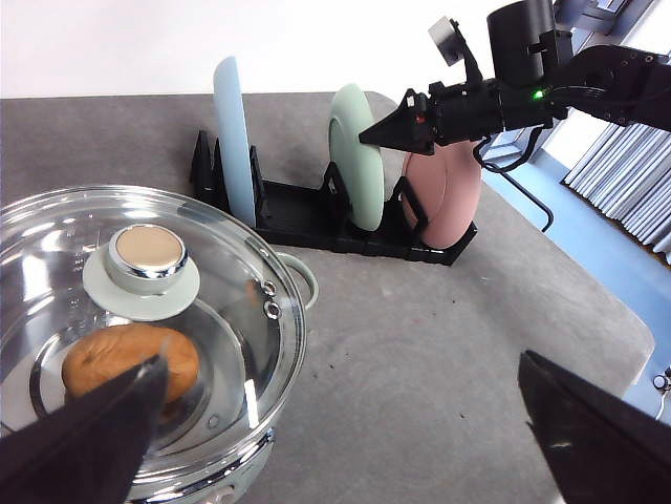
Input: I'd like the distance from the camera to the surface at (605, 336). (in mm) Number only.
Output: 799
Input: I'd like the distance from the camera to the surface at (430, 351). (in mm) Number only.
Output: 611
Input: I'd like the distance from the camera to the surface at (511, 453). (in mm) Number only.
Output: 545
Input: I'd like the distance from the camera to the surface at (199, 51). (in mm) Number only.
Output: 781
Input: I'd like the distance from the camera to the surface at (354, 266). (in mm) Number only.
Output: 674
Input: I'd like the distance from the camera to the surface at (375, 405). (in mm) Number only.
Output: 519
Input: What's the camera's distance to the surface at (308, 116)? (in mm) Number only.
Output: 941
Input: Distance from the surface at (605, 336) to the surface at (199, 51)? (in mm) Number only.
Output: 818
